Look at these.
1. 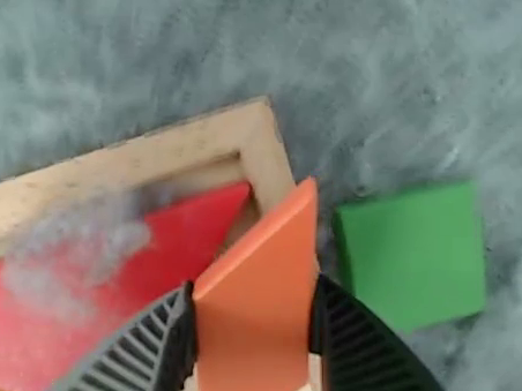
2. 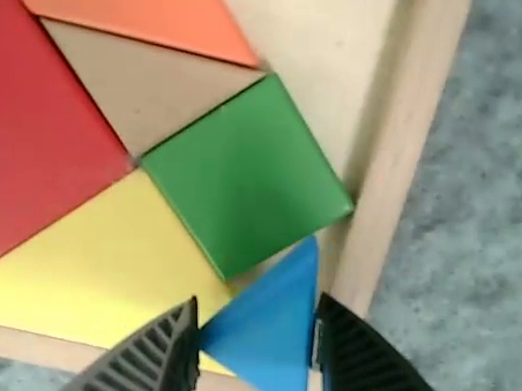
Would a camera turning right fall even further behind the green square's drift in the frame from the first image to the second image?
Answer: yes
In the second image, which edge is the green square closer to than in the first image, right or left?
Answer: left
